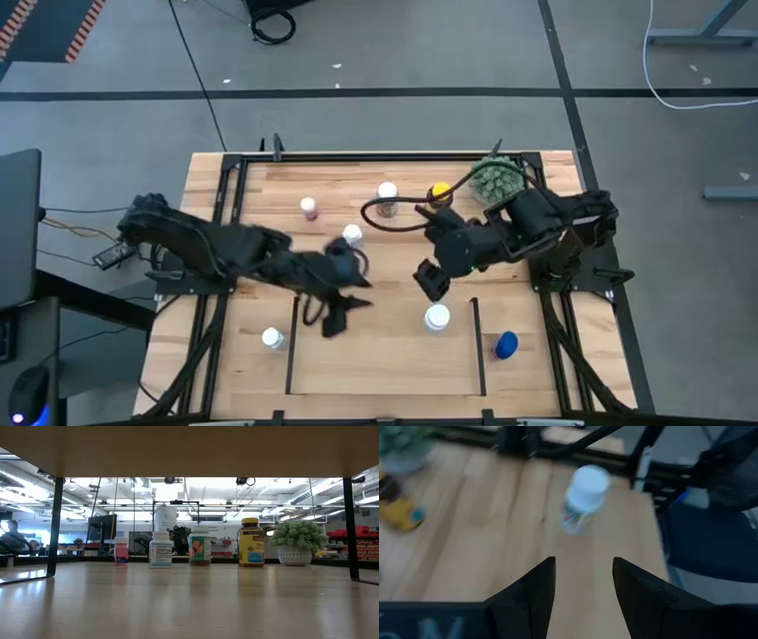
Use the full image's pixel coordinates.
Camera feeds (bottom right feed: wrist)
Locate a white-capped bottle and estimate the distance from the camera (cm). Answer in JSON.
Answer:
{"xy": [583, 496], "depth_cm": 24.0}

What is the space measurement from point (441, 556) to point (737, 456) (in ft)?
2.66

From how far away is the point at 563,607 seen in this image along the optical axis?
0.793ft

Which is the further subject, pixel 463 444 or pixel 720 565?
pixel 720 565

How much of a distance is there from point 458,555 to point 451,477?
22.6cm

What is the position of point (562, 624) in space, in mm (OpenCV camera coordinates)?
(-9, 110, 231)

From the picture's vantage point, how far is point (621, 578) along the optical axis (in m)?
0.09

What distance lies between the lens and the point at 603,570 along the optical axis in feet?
0.91

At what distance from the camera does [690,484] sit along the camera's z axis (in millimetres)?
653

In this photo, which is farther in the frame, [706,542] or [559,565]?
[706,542]

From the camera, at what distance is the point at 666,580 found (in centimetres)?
29.0

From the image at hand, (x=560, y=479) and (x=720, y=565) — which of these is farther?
(x=720, y=565)

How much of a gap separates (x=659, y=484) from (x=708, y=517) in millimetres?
592

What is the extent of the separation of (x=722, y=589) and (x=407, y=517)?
1.80 m

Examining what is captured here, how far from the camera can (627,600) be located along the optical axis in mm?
87

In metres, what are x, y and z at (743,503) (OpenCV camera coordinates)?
(0.893, -0.161, 0.980)

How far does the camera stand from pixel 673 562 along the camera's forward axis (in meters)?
0.90

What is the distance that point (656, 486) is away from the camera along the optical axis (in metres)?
0.64
